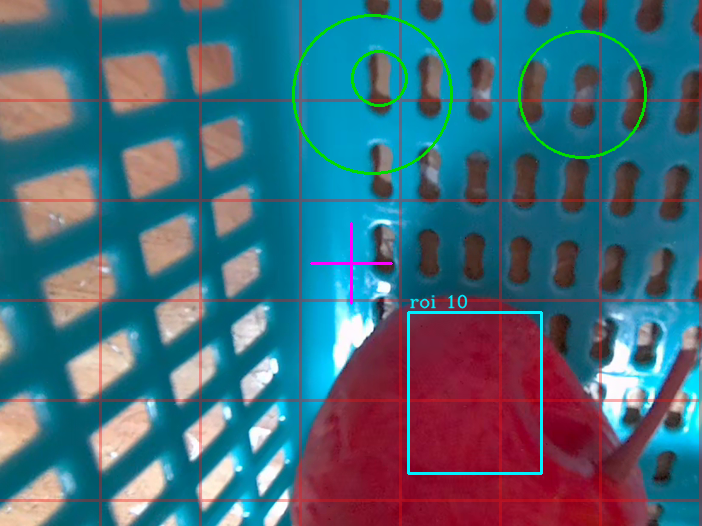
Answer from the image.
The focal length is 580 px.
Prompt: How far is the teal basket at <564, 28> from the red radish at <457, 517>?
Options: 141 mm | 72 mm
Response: 72 mm

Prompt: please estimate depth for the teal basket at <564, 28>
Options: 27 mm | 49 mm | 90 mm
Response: 90 mm

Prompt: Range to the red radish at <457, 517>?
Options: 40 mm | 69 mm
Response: 69 mm

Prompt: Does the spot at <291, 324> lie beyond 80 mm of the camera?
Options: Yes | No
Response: Yes

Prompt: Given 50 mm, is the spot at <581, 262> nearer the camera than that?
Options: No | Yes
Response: No

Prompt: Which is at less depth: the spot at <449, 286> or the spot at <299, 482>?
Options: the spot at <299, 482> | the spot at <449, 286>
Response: the spot at <299, 482>

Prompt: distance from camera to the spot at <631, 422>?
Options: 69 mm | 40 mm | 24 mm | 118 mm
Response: 118 mm

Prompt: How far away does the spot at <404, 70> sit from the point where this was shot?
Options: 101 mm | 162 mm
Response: 101 mm

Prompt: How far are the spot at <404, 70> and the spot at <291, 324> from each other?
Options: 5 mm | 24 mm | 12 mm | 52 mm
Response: 52 mm

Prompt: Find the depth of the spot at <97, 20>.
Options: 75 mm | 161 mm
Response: 75 mm

